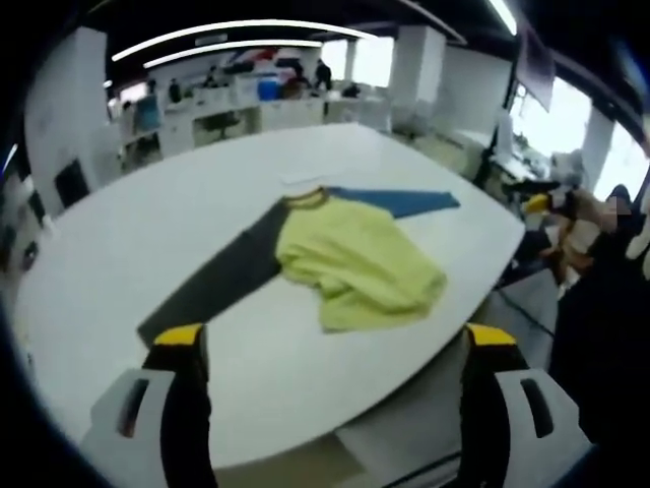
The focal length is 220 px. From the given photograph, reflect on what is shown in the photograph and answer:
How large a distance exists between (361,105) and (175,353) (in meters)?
2.866

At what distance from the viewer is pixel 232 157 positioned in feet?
2.535

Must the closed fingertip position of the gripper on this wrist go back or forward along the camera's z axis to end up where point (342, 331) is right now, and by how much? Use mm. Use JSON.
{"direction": "forward", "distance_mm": 197}

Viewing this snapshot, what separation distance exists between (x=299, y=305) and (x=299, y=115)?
8.183ft

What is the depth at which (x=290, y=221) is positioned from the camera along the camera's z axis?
50.1cm

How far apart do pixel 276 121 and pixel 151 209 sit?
6.861 feet

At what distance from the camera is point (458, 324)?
13.15 inches

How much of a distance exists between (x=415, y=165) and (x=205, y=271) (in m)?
0.866

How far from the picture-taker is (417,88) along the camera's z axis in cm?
328.1

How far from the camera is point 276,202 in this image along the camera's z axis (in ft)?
1.759

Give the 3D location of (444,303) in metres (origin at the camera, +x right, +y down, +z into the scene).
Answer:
(0.217, 0.127, 0.369)

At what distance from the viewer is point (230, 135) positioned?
2808 millimetres

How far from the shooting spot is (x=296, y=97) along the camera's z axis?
215.7cm

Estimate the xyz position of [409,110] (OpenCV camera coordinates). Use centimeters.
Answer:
(133.1, -223.0, 312.1)

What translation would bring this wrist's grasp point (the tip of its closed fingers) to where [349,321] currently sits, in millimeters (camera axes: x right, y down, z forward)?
(29, 84, 208)

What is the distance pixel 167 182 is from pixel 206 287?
56.0 centimetres

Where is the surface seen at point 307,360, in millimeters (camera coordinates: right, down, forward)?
(-39, 180, 281)

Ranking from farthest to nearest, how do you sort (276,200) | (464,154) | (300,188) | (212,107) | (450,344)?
(464,154) → (212,107) → (300,188) → (276,200) → (450,344)

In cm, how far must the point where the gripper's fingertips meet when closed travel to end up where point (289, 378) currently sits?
20.8

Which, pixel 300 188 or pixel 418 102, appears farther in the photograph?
pixel 418 102

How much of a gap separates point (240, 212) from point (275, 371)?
390 millimetres

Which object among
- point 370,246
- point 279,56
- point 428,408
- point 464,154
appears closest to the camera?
point 428,408

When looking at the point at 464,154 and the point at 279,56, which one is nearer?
the point at 464,154

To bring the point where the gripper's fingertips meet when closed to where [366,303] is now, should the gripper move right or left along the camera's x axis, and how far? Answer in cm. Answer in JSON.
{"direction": "right", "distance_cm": 5.8}

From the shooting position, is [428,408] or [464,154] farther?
[464,154]

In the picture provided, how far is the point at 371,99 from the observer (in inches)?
97.90

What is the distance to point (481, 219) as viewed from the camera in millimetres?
603
